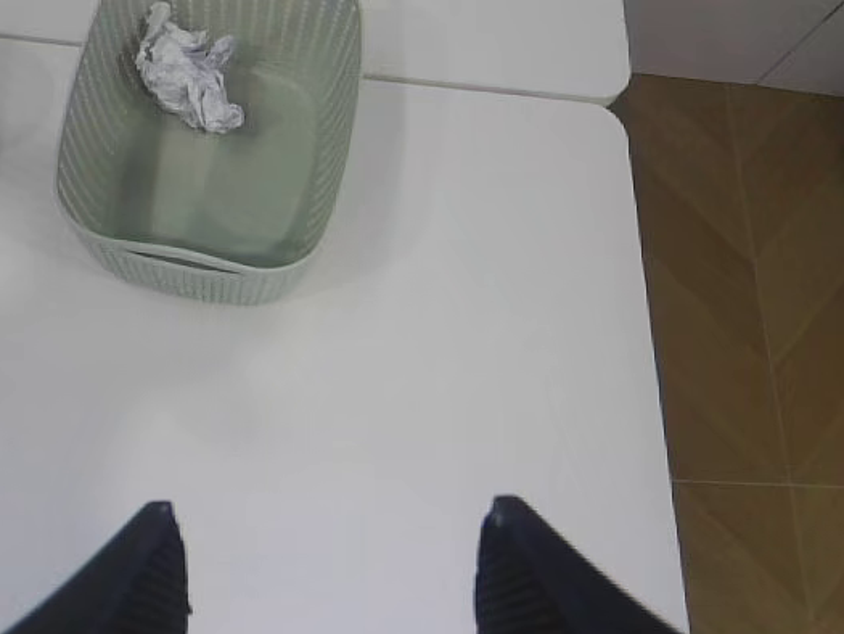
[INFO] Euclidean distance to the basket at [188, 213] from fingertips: 42.6 cm
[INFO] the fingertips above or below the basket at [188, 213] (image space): below
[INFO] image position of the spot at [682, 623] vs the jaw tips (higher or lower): lower
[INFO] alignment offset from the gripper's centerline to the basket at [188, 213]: left by 8.4 cm, then down by 5.7 cm
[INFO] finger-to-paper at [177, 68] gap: 42.8 cm
